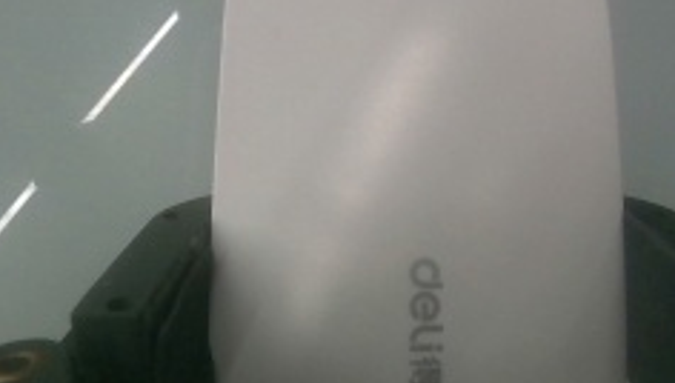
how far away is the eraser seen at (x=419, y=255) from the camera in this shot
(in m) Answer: 0.09 m
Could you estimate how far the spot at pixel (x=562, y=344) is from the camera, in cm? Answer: 8 cm
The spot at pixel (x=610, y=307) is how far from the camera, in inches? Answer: 3 in
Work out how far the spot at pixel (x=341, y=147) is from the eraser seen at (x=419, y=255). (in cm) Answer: 2 cm
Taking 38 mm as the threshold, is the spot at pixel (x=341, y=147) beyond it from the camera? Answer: yep
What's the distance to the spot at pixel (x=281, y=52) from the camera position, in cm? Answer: 9 cm
